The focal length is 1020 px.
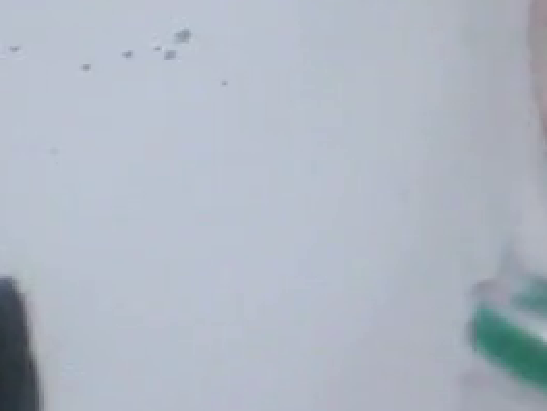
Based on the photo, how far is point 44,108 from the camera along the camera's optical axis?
40.2cm

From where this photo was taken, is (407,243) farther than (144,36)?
Yes

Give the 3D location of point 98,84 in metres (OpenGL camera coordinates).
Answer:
(-0.067, 0.047, -0.403)

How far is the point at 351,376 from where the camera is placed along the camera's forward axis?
0.521m

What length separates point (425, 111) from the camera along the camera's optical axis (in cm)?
45.6

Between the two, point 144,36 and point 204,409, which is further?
point 204,409

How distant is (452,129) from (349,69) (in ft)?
0.210

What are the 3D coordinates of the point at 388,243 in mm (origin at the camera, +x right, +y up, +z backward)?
(54, -18, -485)

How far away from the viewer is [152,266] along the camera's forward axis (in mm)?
448

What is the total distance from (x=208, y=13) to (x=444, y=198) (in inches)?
5.96

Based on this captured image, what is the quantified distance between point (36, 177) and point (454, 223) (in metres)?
0.196

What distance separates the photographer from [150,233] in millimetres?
440

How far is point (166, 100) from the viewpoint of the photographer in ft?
1.359

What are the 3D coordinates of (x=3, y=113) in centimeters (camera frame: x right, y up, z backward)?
(-10.0, 3.5, -39.9)

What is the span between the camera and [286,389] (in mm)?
509

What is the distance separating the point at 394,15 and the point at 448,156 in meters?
0.079

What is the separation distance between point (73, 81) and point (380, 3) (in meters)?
0.128

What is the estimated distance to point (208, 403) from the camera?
0.496m

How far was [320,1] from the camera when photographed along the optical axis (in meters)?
0.414

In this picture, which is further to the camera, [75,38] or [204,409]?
[204,409]

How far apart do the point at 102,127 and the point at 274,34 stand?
77 mm
